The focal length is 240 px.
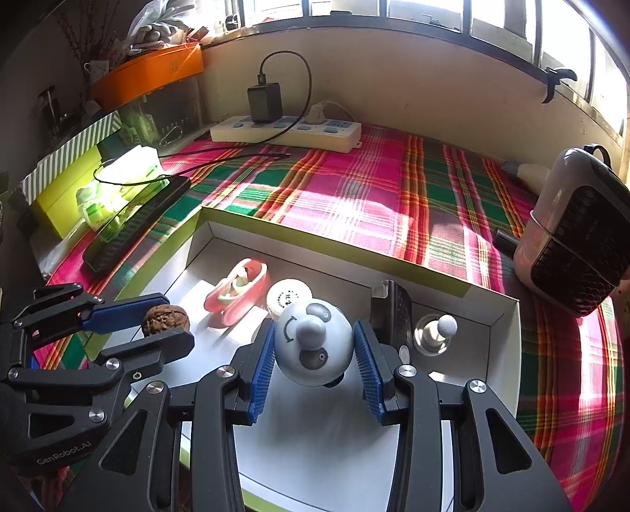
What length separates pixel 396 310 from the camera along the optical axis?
124 millimetres

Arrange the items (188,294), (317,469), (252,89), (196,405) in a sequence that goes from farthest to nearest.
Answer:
(252,89) → (188,294) → (317,469) → (196,405)

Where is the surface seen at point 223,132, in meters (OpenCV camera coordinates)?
(-0.155, -0.227, 0.353)

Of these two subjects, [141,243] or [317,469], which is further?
[141,243]

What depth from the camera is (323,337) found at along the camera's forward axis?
0.105 meters

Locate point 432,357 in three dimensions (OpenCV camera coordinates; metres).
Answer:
(0.074, 0.057, 0.129)

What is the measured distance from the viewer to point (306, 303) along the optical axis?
4.72 inches

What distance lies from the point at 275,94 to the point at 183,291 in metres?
0.327

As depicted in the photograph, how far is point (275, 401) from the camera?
0.119 meters

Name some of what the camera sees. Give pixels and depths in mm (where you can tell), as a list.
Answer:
- small heater [571, 232]
- plaid cloth [354, 197]: 234 mm
- small white round jar [289, 297]
- pink earphone case [238, 294]: 147 mm
- white power strip [289, 136]: 316 mm

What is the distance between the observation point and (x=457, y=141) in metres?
0.338

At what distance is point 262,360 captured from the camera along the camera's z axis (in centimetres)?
8.9

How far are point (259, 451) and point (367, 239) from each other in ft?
0.564

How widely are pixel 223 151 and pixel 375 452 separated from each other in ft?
1.340

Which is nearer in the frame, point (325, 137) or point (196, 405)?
point (196, 405)

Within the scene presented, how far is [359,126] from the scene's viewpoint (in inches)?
12.44

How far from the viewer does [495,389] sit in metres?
0.097
